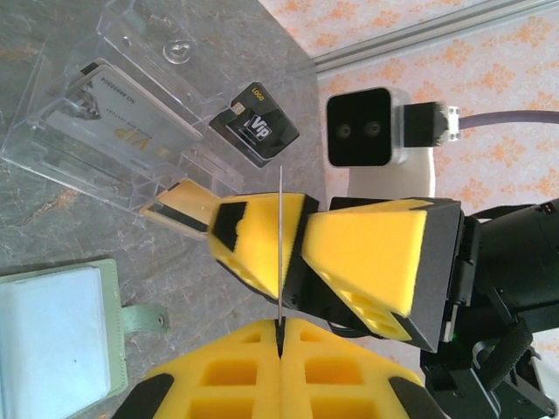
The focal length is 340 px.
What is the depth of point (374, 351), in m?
0.722
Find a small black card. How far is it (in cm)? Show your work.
Position in the image: (255, 126)
Opposite edges: (234, 145), (278, 106)
Size in the image = sqrt((278 - 234)^2 + (145 - 106)^2) = 59 px
Physical size: about 5.5 cm
Depth = focal length * physical size / size in the image = 340 * 5.5 / 59 = 31.7 cm
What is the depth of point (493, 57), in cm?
65.3
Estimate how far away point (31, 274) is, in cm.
22.4
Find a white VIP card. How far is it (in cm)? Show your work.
Position in the image: (107, 113)
Opposite edges: (70, 86), (170, 161)
Size in the image = sqrt((170 - 70)^2 + (161 - 86)^2) = 125 px
Physical size: about 8.9 cm
Depth = focal length * physical size / size in the image = 340 * 8.9 / 125 = 24.2 cm
